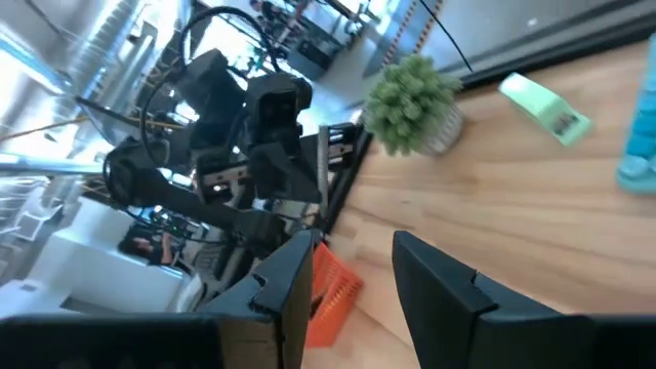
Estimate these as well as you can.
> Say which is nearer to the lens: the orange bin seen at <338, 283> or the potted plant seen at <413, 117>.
From the camera's viewpoint, the closer of the orange bin seen at <338, 283> and the potted plant seen at <413, 117> is the potted plant.
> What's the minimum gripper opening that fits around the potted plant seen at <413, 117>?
In reality, the potted plant seen at <413, 117> is 12.8cm wide.
